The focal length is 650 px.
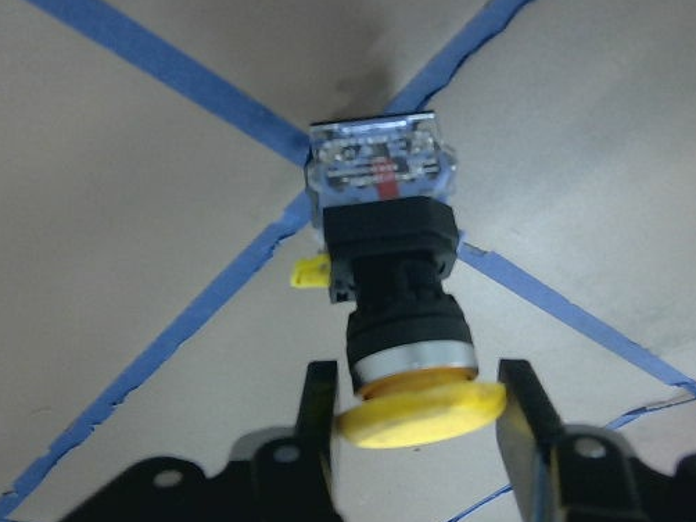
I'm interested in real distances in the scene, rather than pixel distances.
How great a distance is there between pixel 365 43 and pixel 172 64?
0.05 meters

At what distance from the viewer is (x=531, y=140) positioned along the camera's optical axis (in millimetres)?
200

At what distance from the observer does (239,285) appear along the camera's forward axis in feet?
0.73

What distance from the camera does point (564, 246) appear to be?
0.24 m

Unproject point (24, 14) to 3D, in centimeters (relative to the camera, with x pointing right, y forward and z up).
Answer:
(-7.3, 14.7, 5.6)

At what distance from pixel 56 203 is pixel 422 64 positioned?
11.0 cm

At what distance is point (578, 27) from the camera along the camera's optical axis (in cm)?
17.4

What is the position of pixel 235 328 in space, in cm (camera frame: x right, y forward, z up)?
(-4.1, 23.9, -2.4)

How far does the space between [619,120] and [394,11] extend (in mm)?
85

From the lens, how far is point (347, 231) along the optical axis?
0.15 m

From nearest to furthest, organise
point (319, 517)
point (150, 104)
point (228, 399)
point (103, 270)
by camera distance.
point (319, 517)
point (150, 104)
point (103, 270)
point (228, 399)

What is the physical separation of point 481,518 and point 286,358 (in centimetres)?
22.9

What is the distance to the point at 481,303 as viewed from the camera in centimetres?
25.5

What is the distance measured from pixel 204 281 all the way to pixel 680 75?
16.4 centimetres

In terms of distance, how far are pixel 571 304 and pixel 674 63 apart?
0.11 meters

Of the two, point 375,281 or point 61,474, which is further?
point 61,474

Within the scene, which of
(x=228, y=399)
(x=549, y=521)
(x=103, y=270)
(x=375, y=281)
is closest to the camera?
(x=549, y=521)

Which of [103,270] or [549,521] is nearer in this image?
[549,521]

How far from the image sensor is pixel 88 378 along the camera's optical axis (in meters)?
0.24

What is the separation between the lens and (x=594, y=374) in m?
0.31

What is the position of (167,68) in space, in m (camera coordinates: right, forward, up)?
(-0.045, 0.162, 0.048)

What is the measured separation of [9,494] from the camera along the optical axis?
290 mm

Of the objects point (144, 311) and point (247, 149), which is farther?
point (144, 311)
